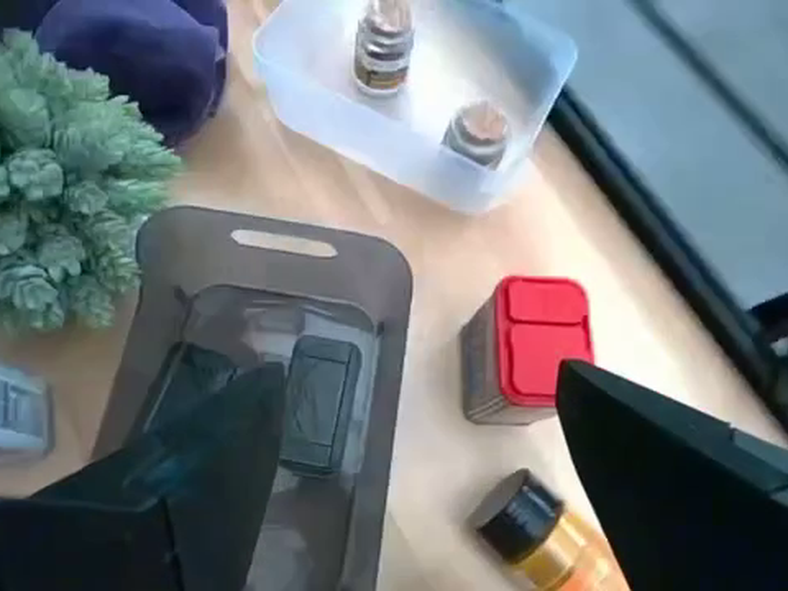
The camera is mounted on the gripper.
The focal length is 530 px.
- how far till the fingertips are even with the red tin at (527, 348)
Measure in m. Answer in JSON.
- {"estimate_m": 0.139}
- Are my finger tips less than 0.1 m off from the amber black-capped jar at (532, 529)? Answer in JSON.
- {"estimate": false}
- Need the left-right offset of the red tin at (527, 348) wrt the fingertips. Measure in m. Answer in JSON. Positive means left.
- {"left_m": -0.066}
